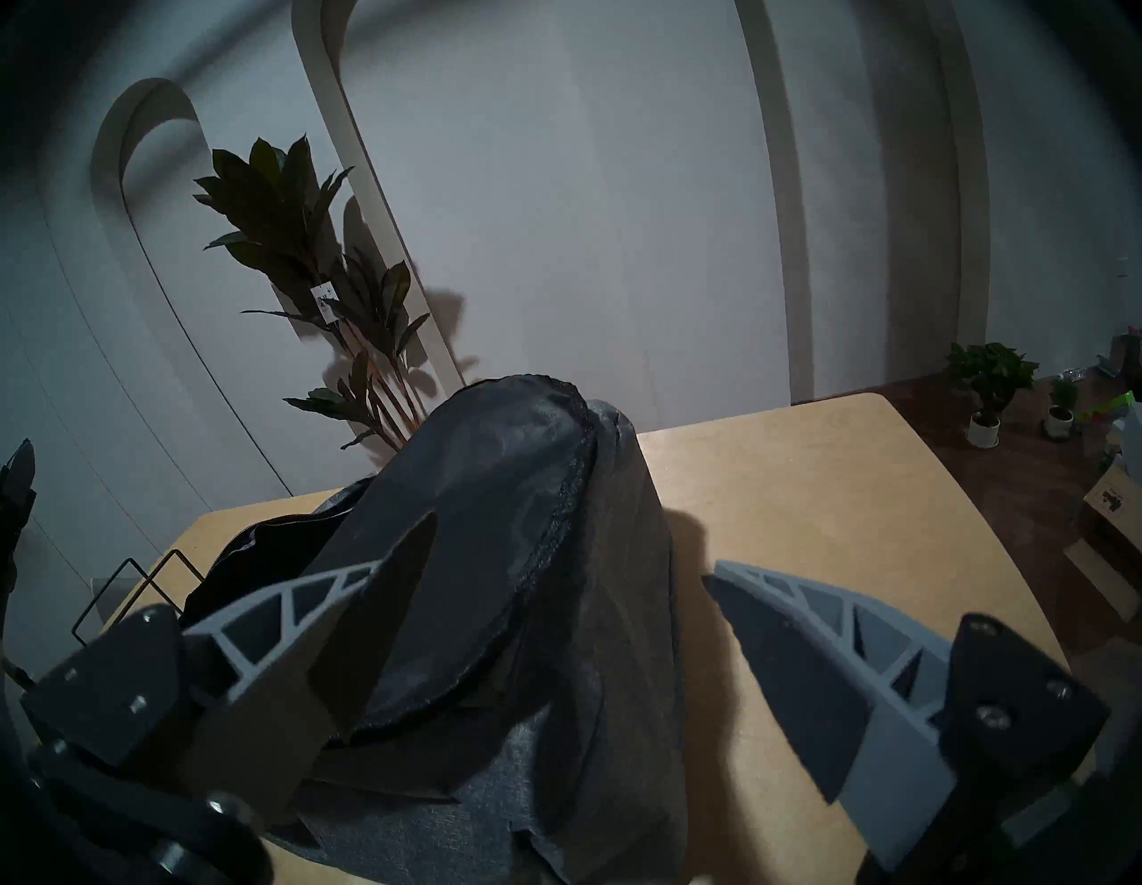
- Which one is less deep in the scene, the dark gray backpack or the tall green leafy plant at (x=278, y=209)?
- the dark gray backpack
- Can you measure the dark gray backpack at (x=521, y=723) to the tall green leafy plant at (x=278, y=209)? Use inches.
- approximately 60.3 inches
